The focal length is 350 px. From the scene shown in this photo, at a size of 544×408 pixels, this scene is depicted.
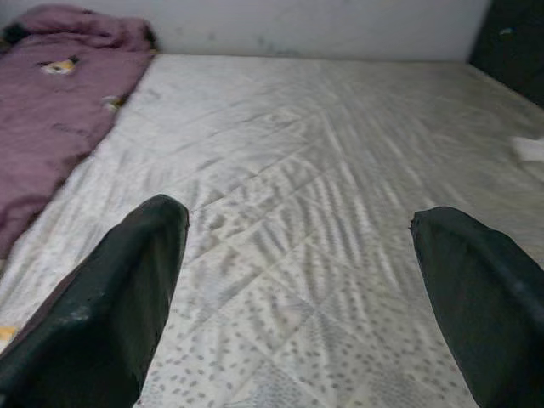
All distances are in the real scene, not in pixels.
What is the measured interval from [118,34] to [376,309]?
1.176 metres

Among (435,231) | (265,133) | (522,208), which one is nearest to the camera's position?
(435,231)

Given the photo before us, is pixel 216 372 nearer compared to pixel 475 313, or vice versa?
pixel 475 313

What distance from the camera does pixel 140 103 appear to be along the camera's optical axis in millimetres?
956

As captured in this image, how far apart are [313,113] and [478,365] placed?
93.5 centimetres

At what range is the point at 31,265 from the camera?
0.516m

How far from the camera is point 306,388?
40.2 centimetres

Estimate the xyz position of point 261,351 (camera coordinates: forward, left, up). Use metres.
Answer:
(0.432, 0.015, -0.188)

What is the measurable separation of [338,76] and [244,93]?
0.372 meters

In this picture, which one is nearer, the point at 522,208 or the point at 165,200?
the point at 165,200

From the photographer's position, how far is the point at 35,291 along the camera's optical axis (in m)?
0.483

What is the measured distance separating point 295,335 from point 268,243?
6.56 inches

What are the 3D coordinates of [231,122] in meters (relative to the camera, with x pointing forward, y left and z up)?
(0.892, 0.108, 0.201)

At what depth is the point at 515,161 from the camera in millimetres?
840

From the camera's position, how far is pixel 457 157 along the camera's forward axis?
83.4cm

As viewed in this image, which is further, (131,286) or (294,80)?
(294,80)

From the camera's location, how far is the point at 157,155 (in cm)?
76.1

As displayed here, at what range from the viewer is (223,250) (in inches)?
22.01

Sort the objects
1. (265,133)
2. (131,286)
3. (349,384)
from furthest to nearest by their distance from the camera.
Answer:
(265,133) > (349,384) > (131,286)

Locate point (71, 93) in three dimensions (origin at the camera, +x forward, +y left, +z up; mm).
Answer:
(916, 536, 287)

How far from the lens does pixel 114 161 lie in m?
0.735

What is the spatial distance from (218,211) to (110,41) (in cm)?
88.9

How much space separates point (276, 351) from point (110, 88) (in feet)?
2.788
